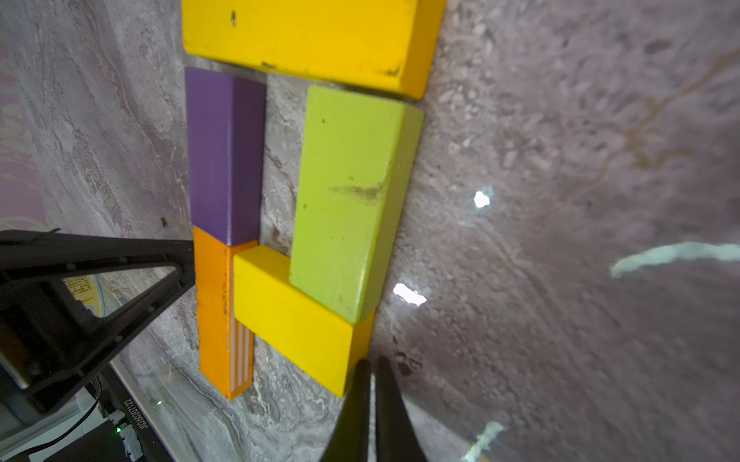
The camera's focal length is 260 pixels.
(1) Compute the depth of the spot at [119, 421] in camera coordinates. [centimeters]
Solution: 29.3 cm
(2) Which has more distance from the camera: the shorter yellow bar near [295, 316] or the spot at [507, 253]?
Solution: the shorter yellow bar near [295, 316]
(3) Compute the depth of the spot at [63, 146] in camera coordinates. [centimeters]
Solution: 24.4 cm
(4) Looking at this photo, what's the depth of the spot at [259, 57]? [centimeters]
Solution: 7.8 cm
